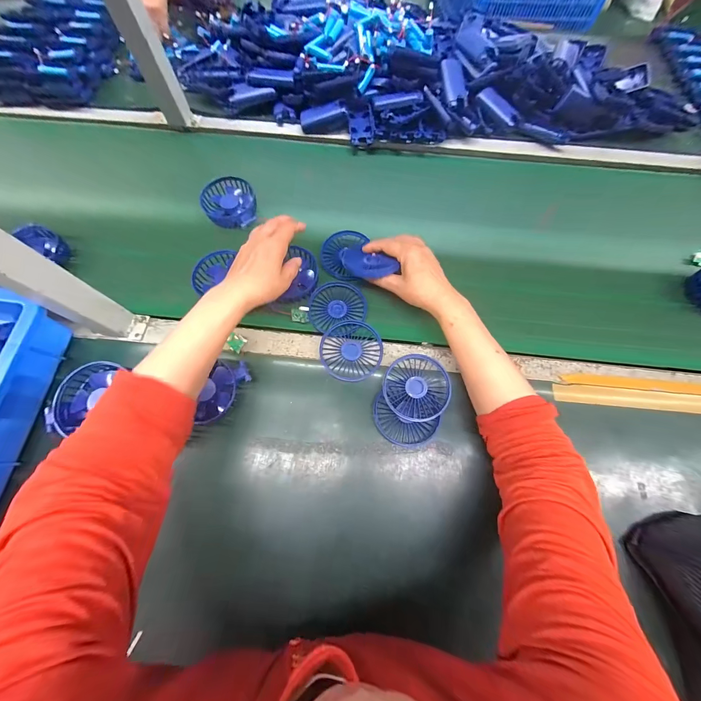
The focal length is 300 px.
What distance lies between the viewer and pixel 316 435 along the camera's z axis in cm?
40.1

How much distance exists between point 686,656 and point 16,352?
81.3cm

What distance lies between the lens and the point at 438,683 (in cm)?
20.2

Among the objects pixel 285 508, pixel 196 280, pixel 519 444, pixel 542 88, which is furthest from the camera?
pixel 542 88

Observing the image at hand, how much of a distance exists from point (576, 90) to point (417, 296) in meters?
0.50

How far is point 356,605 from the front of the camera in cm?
33.3

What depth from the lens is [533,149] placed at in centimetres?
55.9

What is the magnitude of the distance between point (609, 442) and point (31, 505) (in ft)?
1.94

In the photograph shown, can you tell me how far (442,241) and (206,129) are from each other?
0.53 metres

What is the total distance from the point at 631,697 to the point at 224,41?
1026 mm

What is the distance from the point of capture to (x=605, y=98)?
1.655 feet

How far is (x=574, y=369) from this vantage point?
1.351 ft

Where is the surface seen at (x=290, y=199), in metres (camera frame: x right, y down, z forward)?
(-0.146, -0.369, 0.728)

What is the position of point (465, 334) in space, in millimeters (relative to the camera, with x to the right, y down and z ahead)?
(140, -20, 363)

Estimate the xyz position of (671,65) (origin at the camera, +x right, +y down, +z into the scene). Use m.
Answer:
(0.644, -0.571, 0.597)

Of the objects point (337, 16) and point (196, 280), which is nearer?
point (196, 280)

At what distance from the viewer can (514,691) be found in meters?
0.18

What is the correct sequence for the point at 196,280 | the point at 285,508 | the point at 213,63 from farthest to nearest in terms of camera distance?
1. the point at 213,63
2. the point at 196,280
3. the point at 285,508

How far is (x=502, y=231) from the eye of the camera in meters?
0.57

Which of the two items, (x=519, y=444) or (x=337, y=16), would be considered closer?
(x=519, y=444)

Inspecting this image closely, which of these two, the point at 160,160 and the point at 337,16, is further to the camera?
the point at 160,160

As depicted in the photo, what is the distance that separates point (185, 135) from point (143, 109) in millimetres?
88

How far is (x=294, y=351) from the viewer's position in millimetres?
437
